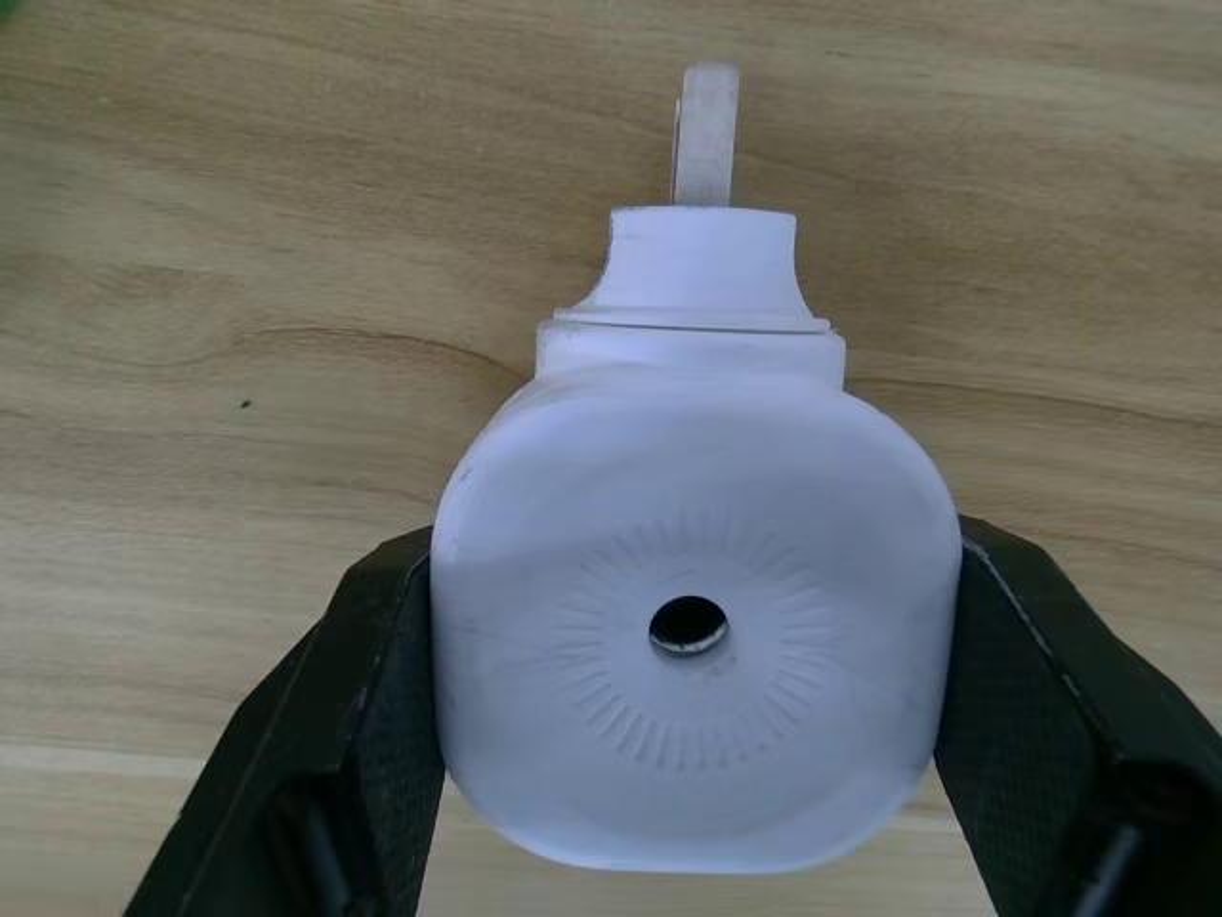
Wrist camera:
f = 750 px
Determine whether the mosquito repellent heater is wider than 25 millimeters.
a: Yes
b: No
a
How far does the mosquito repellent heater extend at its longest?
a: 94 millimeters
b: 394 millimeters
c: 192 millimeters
a
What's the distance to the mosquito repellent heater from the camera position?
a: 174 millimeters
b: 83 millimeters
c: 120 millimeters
b
